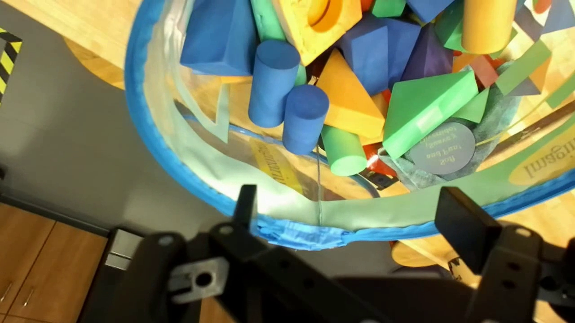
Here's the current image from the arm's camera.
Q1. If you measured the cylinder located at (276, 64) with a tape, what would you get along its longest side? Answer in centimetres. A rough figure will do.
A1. 8 cm

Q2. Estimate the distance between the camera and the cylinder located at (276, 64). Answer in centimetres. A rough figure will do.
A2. 27 cm

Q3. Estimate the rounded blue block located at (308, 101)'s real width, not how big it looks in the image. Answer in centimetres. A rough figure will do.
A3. 4 cm

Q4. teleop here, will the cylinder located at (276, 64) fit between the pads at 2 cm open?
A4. no

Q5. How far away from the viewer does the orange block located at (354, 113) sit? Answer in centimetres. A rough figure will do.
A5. 31 cm

